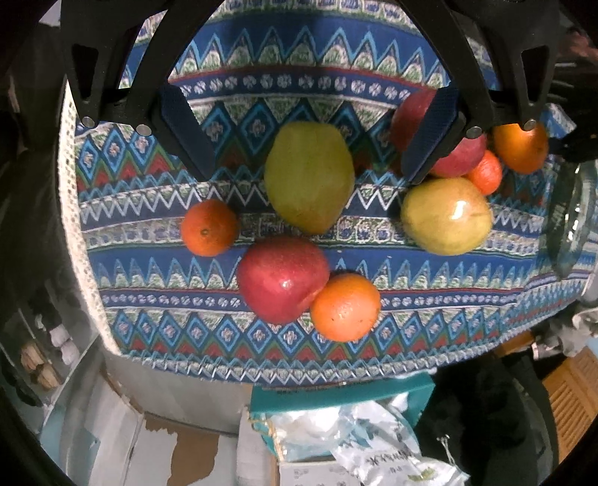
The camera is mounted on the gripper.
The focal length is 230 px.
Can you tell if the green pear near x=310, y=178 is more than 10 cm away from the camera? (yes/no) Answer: yes
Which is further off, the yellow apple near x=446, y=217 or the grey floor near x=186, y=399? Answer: the grey floor
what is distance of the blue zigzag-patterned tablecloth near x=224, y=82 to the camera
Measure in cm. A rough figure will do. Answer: 14 cm
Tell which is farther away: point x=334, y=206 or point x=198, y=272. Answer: point x=198, y=272
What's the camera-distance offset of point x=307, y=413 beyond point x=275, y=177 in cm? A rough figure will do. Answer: 21 cm
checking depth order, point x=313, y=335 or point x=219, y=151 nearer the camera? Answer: point x=219, y=151
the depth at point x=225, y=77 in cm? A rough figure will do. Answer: 14 cm
